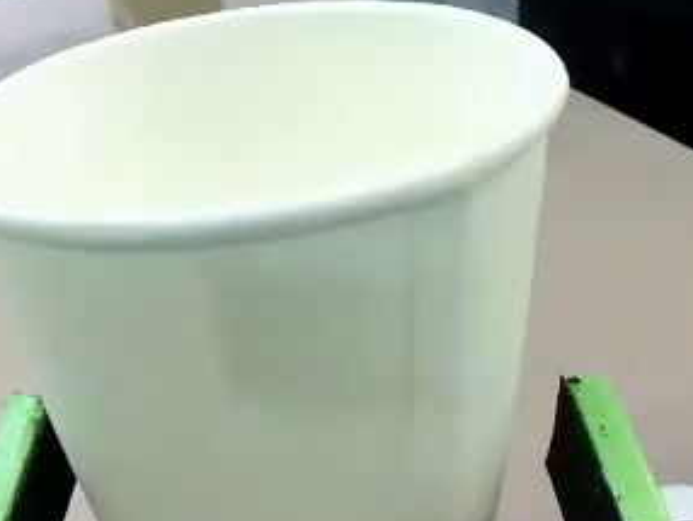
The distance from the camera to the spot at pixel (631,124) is 19.6in.
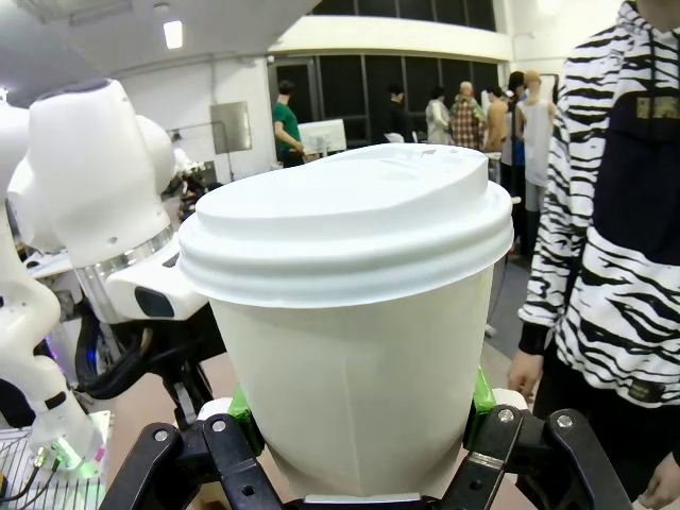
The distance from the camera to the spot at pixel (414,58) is 239.8in.
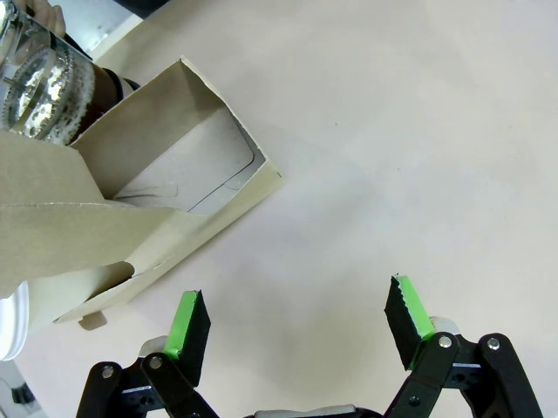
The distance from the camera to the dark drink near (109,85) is 8.1in.
